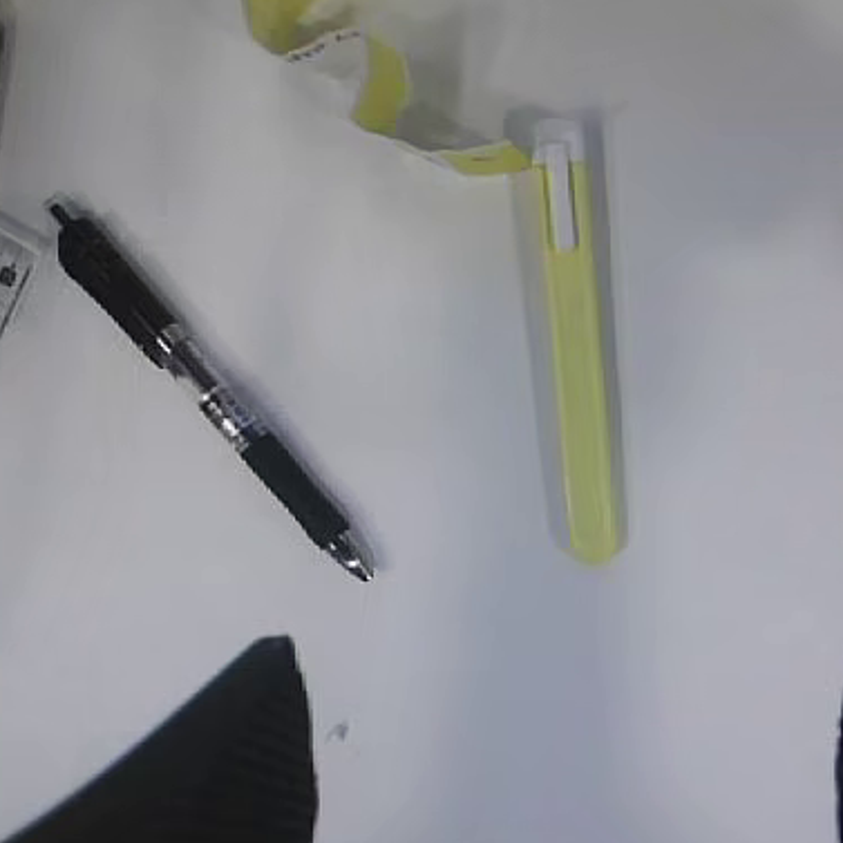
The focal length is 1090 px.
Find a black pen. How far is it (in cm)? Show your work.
Location: (90, 258)
Opposite edges: (51, 212), (364, 579)
Size in the image = sqrt((364 - 51)^2 + (579 - 212)^2) = 482 px
Real size ≈ 14.6 cm
Depth = focal length * real size / size in the image = 1090 * 14.6 / 482 = 33.0 cm
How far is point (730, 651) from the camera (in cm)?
32.8
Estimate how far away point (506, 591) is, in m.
0.335
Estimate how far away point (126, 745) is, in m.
0.359
